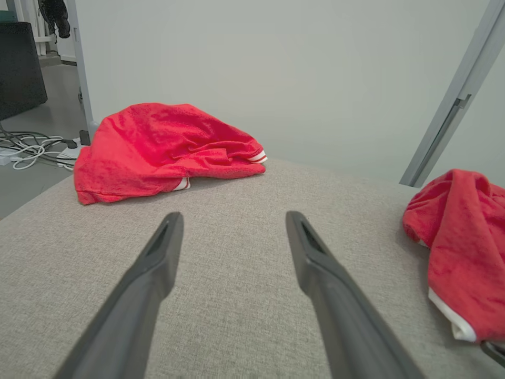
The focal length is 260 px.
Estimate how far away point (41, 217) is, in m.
0.278
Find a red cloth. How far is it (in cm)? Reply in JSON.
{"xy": [162, 143], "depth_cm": 35.8}
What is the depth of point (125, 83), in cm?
76.2
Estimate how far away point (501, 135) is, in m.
0.616
